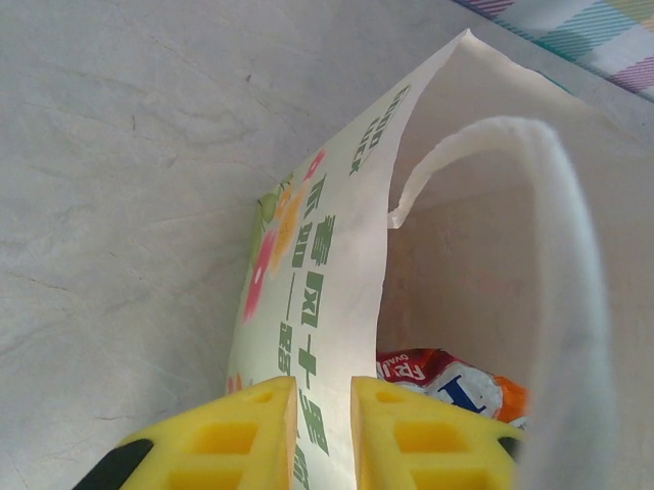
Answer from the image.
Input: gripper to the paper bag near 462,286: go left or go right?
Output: I'd say right.
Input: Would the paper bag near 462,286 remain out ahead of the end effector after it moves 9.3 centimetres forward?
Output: Yes.
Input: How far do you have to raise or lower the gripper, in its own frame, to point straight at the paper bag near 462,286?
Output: Shift 8.1 centimetres down.
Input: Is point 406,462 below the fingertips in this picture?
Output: Yes.
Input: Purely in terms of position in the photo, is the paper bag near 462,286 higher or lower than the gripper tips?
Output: In the photo, the paper bag near 462,286 appears higher than the gripper tips.
